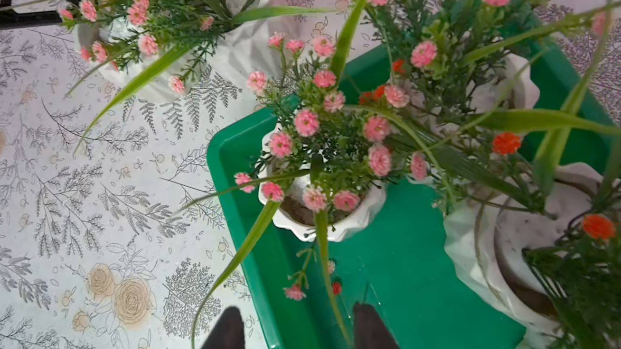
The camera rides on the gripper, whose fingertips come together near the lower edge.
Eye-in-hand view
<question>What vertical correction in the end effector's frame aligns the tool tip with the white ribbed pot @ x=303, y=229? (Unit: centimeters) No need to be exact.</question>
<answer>Down by 4 centimeters.</answer>
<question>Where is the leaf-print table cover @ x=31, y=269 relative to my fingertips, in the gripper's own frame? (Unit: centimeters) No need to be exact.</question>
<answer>Left by 28 centimeters; down by 17 centimeters; forward by 18 centimeters.</answer>
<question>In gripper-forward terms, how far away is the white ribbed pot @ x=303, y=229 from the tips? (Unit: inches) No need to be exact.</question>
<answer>About 4 inches.</answer>
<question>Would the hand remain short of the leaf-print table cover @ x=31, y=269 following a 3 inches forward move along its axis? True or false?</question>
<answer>True.</answer>
